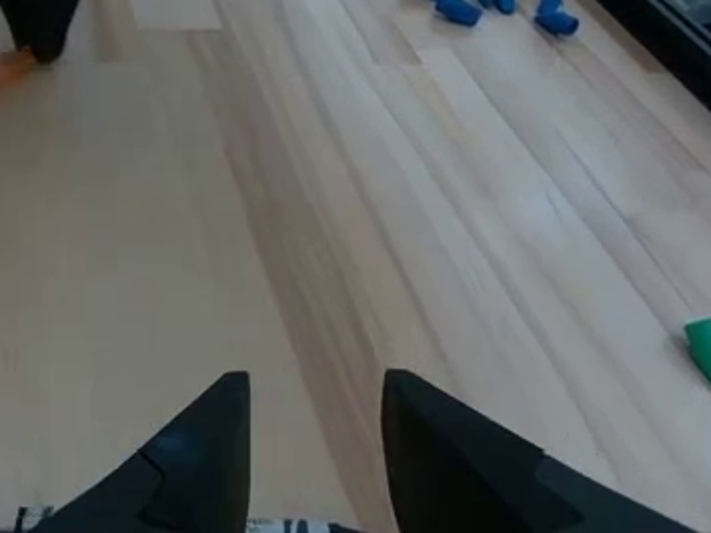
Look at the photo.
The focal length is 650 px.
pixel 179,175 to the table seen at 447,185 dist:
0.112 m
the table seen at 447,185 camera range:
0.281 m
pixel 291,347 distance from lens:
0.206 m
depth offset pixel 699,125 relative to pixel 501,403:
0.152 m
